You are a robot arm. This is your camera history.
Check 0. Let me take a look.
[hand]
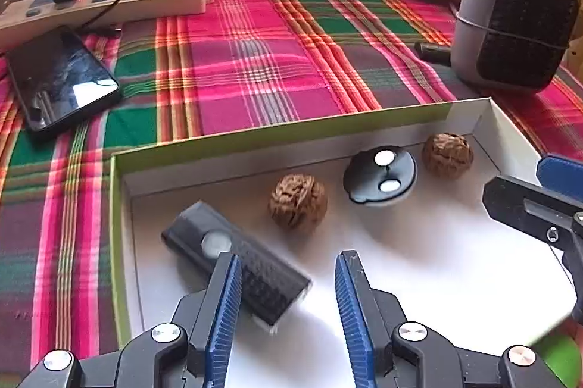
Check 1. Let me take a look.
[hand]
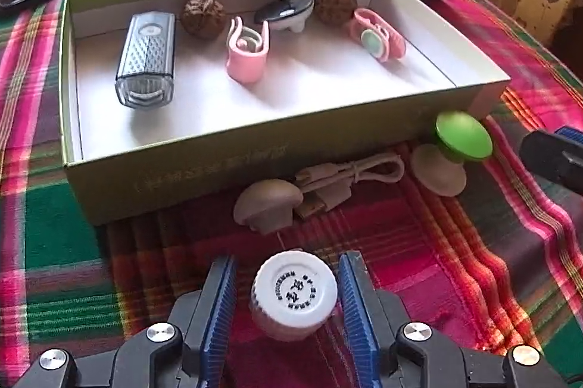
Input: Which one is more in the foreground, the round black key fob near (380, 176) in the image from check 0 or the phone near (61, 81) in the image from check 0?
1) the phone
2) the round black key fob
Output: 2
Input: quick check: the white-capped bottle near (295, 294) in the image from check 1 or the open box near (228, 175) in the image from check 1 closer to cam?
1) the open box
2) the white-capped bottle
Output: 2
